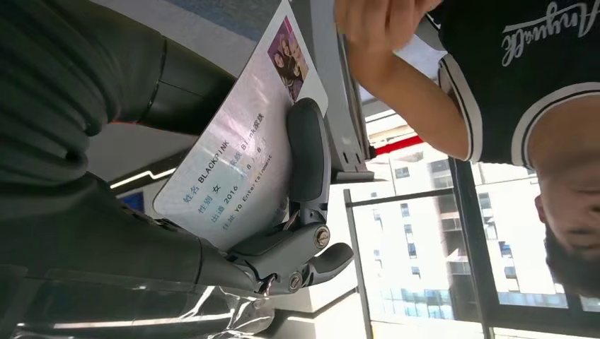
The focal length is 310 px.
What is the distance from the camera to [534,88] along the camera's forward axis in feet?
1.876

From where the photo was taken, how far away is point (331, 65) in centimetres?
108.2

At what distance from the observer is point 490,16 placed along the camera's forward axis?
608 mm

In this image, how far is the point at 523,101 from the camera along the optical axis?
0.584 meters

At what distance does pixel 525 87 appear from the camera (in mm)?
579

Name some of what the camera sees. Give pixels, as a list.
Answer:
- ID card [237, 152]

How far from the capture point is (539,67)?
56.5 centimetres

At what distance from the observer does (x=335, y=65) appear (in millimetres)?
1083
